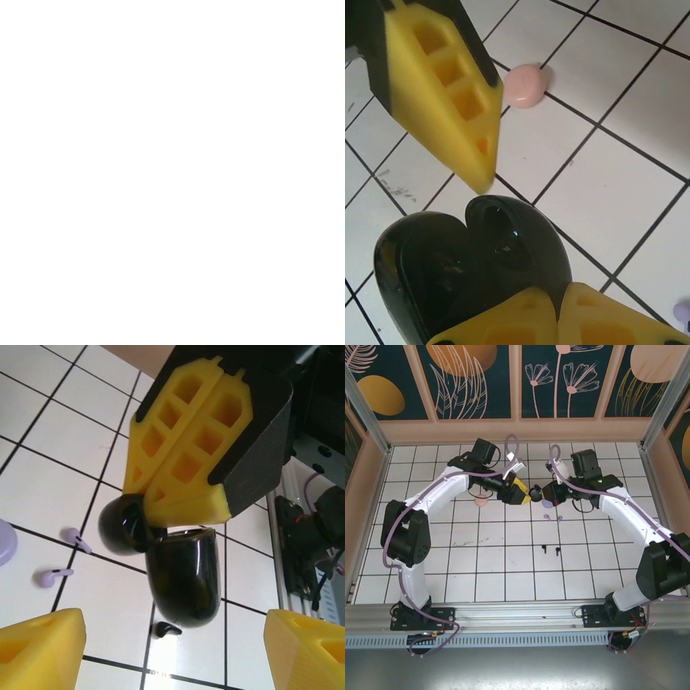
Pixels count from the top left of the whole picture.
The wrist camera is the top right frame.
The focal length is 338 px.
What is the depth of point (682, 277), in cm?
25.6
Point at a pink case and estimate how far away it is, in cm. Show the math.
Pixel: (527, 85)
Edges: (525, 64), (525, 108)
Size in the image = 108 - 64 = 44 px
True size ≈ 4.7 cm
Depth = focal length × true size / size in the image = 338 × 4.7 / 44 = 36.1 cm
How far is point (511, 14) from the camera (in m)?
0.417
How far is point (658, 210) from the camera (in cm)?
27.9
